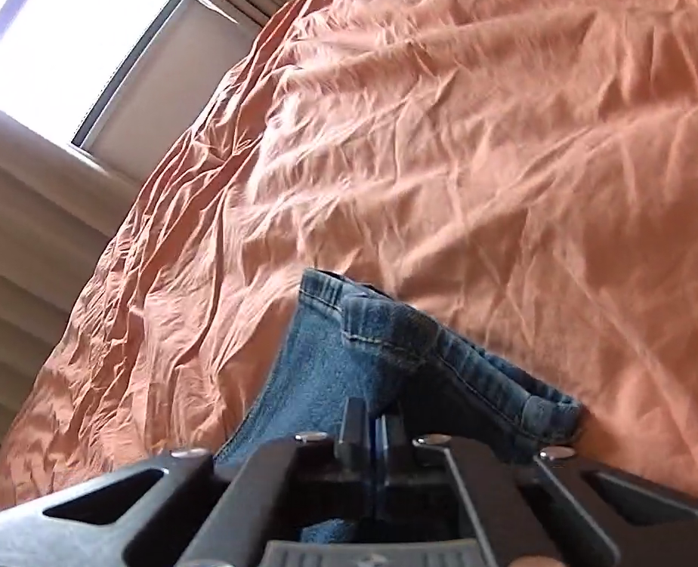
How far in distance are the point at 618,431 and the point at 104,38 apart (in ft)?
5.874

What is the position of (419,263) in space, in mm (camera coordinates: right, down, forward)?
(35, -10, 276)

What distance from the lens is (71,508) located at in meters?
0.069

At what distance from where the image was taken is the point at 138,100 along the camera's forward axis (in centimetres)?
151.1

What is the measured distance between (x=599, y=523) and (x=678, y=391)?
106mm

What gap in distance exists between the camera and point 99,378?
633 millimetres

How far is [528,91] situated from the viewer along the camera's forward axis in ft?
0.900

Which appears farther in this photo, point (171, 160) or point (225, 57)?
point (225, 57)

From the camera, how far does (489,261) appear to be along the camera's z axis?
0.233 m

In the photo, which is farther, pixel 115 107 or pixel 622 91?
pixel 115 107

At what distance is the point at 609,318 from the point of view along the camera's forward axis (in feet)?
0.580

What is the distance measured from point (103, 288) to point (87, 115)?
95.0 centimetres

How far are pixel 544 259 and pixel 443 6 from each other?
248 millimetres

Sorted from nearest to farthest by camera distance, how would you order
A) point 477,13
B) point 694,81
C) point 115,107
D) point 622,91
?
1. point 694,81
2. point 622,91
3. point 477,13
4. point 115,107

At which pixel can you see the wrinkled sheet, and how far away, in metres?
(644,106), 0.201 metres

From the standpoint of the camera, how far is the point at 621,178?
188 mm

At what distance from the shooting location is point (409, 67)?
0.368 metres

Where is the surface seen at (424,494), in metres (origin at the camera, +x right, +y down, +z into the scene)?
(0.013, 0.036, 0.091)
